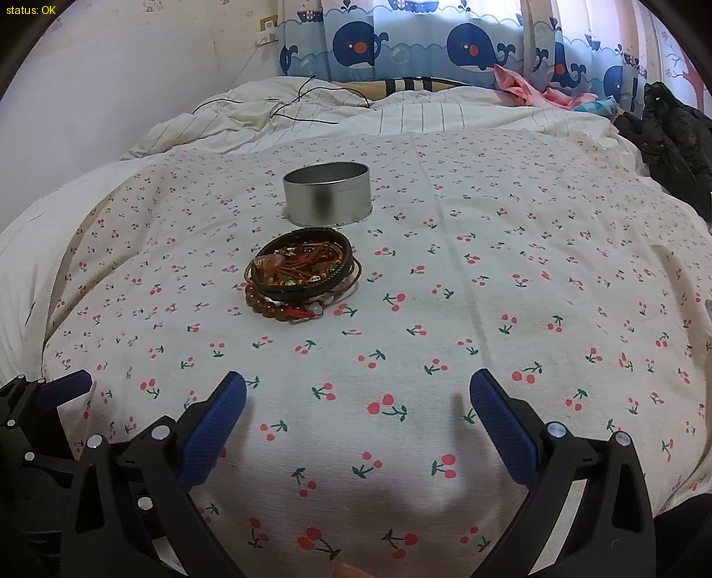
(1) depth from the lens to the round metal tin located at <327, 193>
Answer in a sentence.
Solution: From the viewpoint of this photo, the round metal tin located at <327, 193> is 254 mm away.
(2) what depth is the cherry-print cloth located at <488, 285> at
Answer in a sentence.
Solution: Along the camera's viewing axis, the cherry-print cloth located at <488, 285> is 176 mm out.
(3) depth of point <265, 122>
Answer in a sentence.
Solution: The depth at point <265, 122> is 750 mm.
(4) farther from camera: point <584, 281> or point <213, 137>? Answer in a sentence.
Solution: In terms of distance to the camera, between point <584, 281> and point <213, 137> the larger belongs to point <213, 137>.
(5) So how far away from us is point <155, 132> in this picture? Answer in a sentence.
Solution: The z-distance from the camera to point <155, 132> is 537 mm.
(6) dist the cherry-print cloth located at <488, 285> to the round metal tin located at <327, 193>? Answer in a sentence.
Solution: Between the cherry-print cloth located at <488, 285> and the round metal tin located at <327, 193>, the distance is 172 mm.
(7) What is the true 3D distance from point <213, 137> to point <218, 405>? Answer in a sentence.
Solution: The Euclidean distance from point <213, 137> to point <218, 405> measures 888 mm.
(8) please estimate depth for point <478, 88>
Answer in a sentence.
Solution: Point <478, 88> sits 754 mm from the camera.
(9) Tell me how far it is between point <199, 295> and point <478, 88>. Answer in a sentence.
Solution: The direct distance between point <199, 295> and point <478, 88> works out to 1154 mm.
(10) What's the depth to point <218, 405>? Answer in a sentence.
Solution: Looking through the camera, point <218, 405> is about 86 mm away.
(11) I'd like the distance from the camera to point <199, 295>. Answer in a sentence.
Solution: Measured from the camera, point <199, 295> is 219 mm away.
